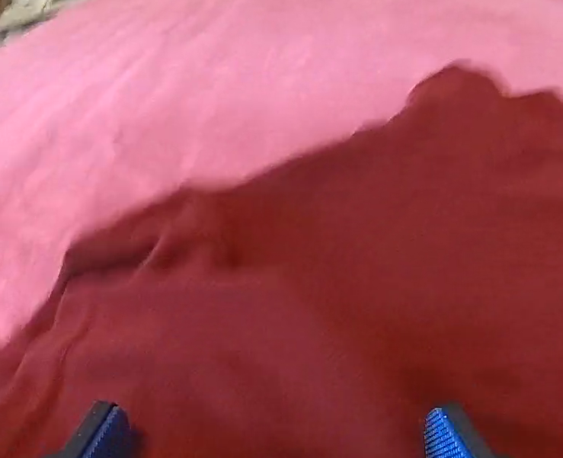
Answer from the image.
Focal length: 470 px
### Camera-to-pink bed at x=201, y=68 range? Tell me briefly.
Looks like 39.5 cm.

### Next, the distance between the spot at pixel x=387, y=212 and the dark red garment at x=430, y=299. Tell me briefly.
They're about 4.8 cm apart.

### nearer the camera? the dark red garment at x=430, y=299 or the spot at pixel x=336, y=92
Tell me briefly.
Closer: the dark red garment at x=430, y=299

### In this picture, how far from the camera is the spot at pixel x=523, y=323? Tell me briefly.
Approximately 14.0 cm.

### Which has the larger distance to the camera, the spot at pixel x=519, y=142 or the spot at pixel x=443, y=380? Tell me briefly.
That would be the spot at pixel x=519, y=142.

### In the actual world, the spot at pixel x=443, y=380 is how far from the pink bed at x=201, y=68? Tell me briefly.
roughly 34.7 cm

